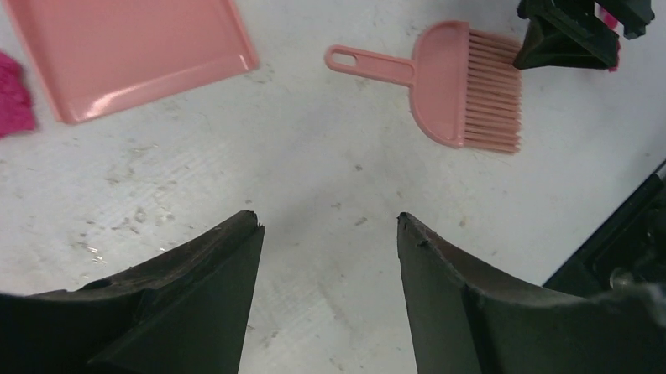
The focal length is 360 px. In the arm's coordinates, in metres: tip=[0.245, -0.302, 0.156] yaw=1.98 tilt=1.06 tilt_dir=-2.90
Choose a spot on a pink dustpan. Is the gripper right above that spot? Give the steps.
Pink dustpan: pixel (134, 36)
Spot straight below the gripper: (283, 224)
Gap right in the picture ~ -0.116 m
Gap up in the picture ~ 0.137 m
Picture right, in the arm's axes = (cos(yaw), sin(yaw)) = (cos(1.98), sin(1.98)) = (-0.398, 0.917)
Picture up, in the arm's axes = (-sin(yaw), cos(yaw)) = (-0.917, -0.398)
Move = gap right * picture right + gap up * picture up = -0.116 * (-0.398, 0.917) + 0.137 * (-0.917, -0.398) = (-0.079, -0.161) m
Goal = tip + move = (0.245, -0.302) + (-0.079, -0.161) = (0.166, -0.463) m
Length of the move = sqrt((-0.079)**2 + (-0.161)**2) = 0.179 m
Lined up (within 0.02 m)? 0.179 >= 0.02, so no
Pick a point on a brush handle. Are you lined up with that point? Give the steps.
Brush handle: pixel (371, 65)
Spot straight below the gripper: (283, 224)
Gap right in the picture ~ 0.072 m
Gap up in the picture ~ 0.139 m
Picture right, in the arm's axes = (cos(yaw), sin(yaw)) = (cos(1.98), sin(1.98)) = (-0.398, 0.917)
Picture up, in the arm's axes = (-sin(yaw), cos(yaw)) = (-0.917, -0.398)
Move = gap right * picture right + gap up * picture up = 0.072 * (-0.398, 0.917) + 0.139 * (-0.917, -0.398) = (-0.156, 0.011) m
Goal = tip + move = (0.245, -0.302) + (-0.156, 0.011) = (0.089, -0.291) m
Length of the move = sqrt((-0.156)**2 + 0.011**2) = 0.156 m
Lined up (within 0.02 m)? 0.156 >= 0.02, so no
